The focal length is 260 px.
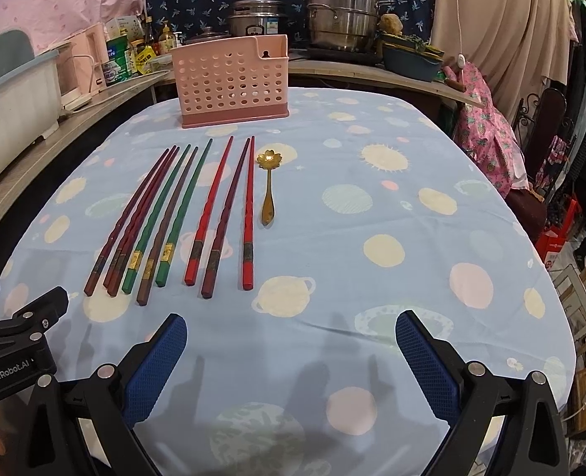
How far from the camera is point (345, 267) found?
0.192 metres

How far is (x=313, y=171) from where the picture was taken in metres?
0.281

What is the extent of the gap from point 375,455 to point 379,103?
58.7cm

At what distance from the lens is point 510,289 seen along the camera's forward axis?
0.559 feet

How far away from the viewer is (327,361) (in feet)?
0.467

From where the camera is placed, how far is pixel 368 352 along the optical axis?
145 millimetres

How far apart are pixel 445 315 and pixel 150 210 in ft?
0.938

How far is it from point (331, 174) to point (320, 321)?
172mm

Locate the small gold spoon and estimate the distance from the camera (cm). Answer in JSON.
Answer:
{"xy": [268, 187], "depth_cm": 25.9}

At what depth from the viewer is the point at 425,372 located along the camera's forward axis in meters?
0.079

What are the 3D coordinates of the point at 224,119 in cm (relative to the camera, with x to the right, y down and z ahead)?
(-11.4, -19.8, 38.7)

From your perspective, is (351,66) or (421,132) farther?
(351,66)

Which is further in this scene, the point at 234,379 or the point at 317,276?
the point at 317,276

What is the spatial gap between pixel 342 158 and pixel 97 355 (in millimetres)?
320

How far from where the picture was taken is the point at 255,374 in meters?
0.136

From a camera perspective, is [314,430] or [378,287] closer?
[314,430]

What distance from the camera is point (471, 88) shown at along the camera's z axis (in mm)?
739

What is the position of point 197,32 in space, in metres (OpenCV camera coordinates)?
(-0.498, -1.080, 0.956)
